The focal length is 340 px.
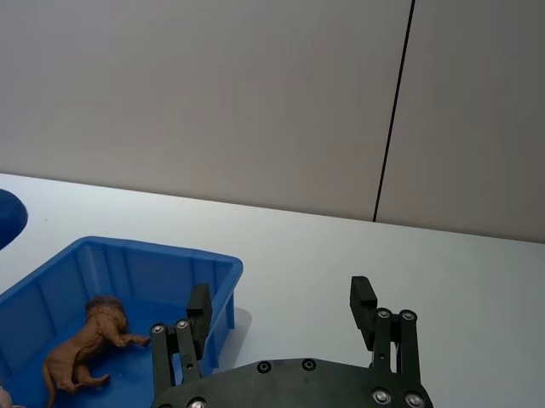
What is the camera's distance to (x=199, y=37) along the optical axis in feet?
1.564

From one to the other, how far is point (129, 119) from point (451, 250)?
53.3 centimetres

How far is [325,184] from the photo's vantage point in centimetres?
53.8

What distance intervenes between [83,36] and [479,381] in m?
0.658

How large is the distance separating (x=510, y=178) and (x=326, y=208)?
263 mm

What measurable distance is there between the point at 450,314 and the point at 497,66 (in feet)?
1.004

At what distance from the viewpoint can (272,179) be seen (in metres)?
0.556

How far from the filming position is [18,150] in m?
0.634

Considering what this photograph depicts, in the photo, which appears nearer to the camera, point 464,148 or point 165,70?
point 464,148

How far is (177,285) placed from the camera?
34.3 cm

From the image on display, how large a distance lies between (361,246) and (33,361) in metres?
0.380

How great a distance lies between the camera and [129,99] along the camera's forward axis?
0.538 m

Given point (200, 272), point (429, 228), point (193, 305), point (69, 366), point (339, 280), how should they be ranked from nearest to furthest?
point (193, 305) < point (69, 366) < point (200, 272) < point (339, 280) < point (429, 228)

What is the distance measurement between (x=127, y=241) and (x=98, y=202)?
0.265 m

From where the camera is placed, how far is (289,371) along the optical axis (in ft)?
0.366

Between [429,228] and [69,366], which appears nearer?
[69,366]

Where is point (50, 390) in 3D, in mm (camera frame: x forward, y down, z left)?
(256, 144, 170)

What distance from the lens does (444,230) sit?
52.6 centimetres

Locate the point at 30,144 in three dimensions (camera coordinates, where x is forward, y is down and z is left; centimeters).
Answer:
(62.2, -11.2, 45.1)

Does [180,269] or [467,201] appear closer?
[180,269]

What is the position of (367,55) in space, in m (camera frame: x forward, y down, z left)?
(0.441, -0.197, -0.127)

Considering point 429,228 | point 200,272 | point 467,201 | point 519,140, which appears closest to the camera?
point 200,272

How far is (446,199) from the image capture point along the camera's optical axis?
1.647 feet
